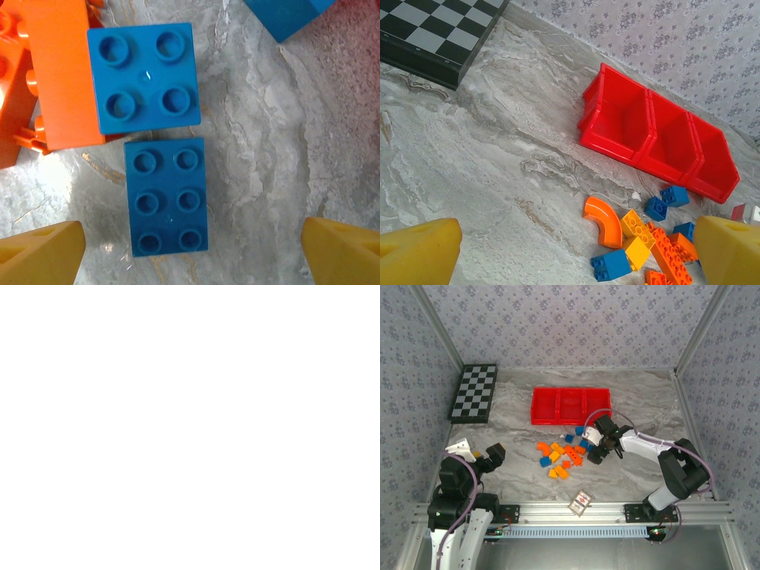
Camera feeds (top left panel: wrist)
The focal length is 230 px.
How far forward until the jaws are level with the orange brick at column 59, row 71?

~0.7 centimetres.

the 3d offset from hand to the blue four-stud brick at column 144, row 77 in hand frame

Left 1.5 centimetres, up 6.0 centimetres, forward 0.2 centimetres.

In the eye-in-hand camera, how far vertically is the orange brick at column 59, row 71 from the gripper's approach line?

Up 6.1 centimetres.

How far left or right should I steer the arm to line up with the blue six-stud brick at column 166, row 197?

Left 1.1 centimetres.

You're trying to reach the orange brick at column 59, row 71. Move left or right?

Left.

